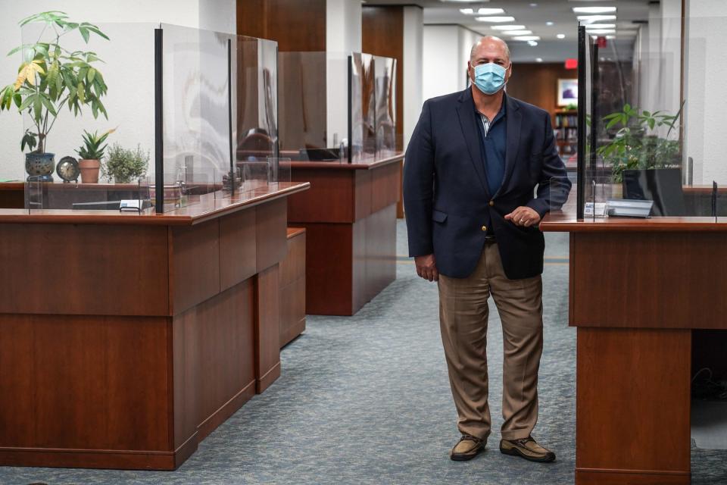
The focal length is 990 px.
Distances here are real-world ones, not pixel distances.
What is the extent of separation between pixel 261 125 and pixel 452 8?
31.6 ft

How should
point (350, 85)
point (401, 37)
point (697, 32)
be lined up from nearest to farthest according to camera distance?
1. point (697, 32)
2. point (350, 85)
3. point (401, 37)

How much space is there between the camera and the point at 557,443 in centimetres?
398

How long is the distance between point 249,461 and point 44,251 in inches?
43.5

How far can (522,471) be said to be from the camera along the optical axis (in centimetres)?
364

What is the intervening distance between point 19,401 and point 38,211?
0.71 m

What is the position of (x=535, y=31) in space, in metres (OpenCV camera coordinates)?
(3.35, -4.12, 19.33)

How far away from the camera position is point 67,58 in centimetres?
398

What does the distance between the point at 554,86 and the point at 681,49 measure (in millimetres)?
24725

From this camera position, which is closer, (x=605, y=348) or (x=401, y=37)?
(x=605, y=348)

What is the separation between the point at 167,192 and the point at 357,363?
2.11 meters

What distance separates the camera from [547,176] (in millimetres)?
3697

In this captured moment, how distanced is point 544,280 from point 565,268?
726mm

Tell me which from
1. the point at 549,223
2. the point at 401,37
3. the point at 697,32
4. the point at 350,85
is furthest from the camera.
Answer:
the point at 401,37

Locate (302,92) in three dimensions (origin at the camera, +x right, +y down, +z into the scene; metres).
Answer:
(-0.44, -1.07, 7.08)

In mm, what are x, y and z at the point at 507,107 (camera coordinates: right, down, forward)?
(531, -498, 3641)

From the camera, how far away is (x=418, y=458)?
3830 millimetres

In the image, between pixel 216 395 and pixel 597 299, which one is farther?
pixel 216 395

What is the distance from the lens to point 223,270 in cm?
415

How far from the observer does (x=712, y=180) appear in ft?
11.6

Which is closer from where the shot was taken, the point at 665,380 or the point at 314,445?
the point at 665,380

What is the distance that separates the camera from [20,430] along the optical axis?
3.70 m

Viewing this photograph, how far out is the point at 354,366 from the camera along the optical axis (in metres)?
5.41
